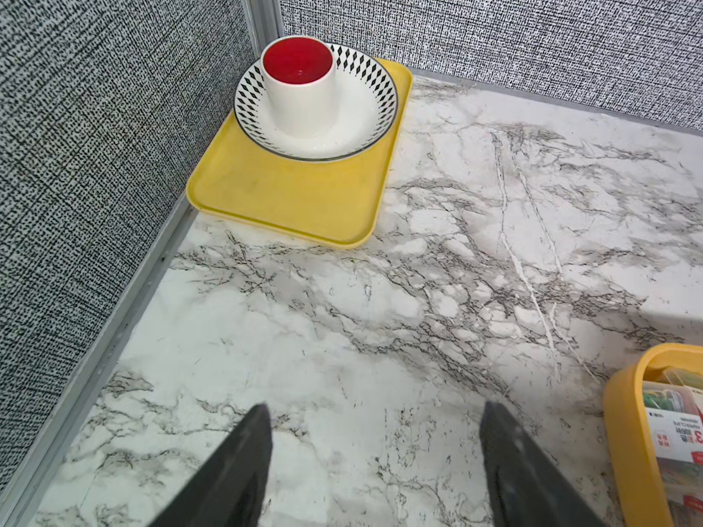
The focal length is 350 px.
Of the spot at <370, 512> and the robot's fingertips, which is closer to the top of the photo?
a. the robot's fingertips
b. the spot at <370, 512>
a. the robot's fingertips
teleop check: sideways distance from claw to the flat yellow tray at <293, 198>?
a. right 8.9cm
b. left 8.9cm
b. left 8.9cm
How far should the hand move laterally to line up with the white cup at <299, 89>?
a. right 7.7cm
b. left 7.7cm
b. left 7.7cm
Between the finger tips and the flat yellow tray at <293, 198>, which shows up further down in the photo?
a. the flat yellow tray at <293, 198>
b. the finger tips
b. the finger tips
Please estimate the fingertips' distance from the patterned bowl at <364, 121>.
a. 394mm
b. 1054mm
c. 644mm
a. 394mm
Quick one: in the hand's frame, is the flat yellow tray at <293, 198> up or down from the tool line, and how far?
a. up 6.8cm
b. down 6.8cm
b. down 6.8cm
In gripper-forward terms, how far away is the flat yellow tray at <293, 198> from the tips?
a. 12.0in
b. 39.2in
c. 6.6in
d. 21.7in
a. 12.0in
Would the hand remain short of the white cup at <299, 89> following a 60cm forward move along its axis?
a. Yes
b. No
b. No
